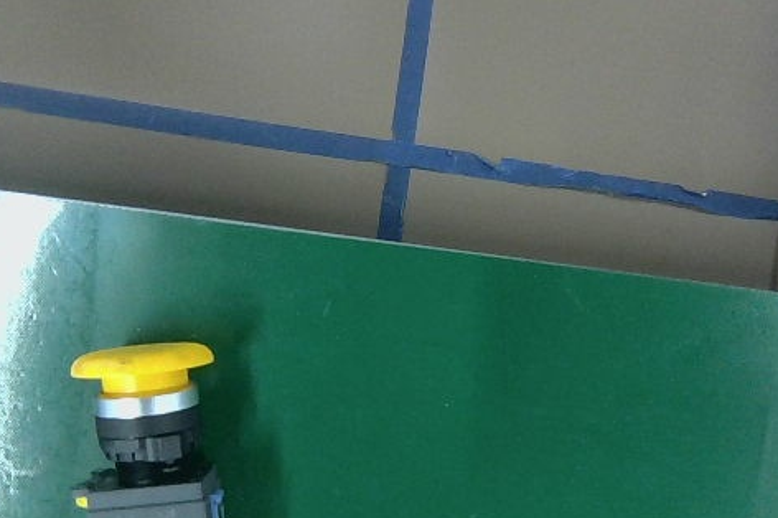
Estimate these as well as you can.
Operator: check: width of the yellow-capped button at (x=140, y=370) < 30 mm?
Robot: Yes
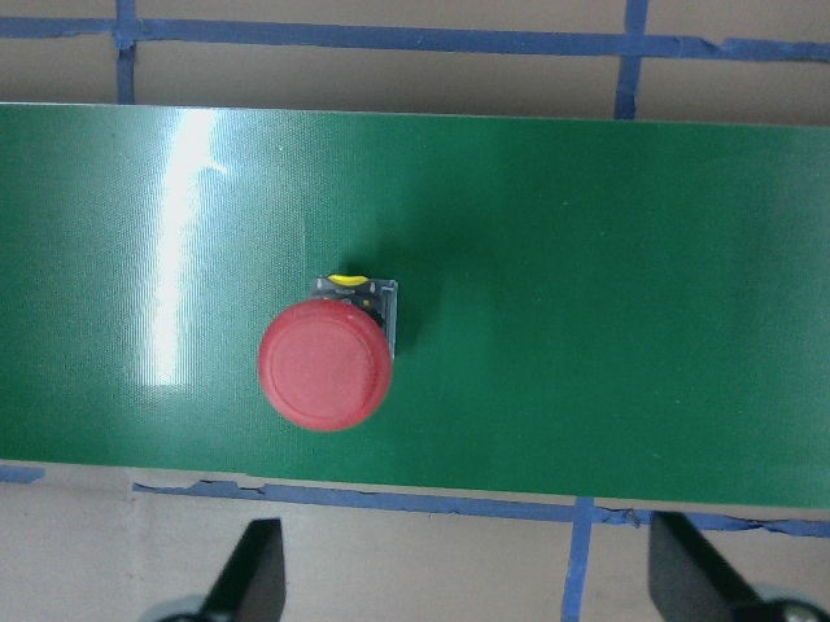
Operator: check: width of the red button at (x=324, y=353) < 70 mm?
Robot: Yes
